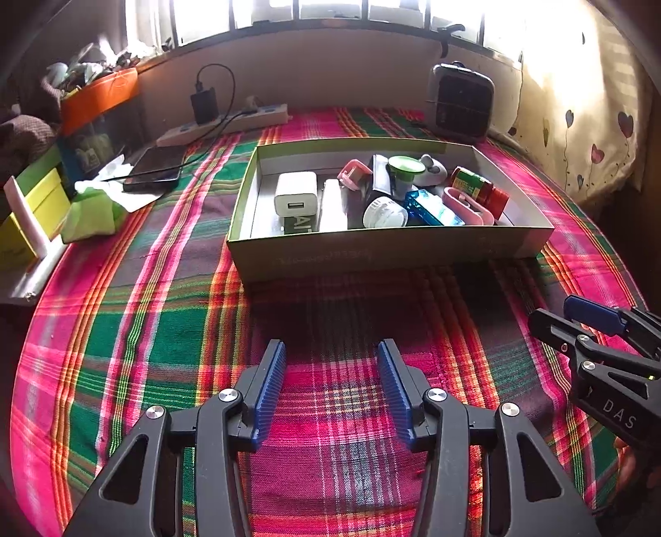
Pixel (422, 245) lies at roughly 0.14 m from the camera.
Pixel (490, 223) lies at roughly 0.18 m from the camera.
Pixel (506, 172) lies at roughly 0.28 m from the camera.
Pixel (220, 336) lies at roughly 0.13 m from the camera.
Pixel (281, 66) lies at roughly 0.38 m from the camera.
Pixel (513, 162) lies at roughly 0.32 m from the camera.
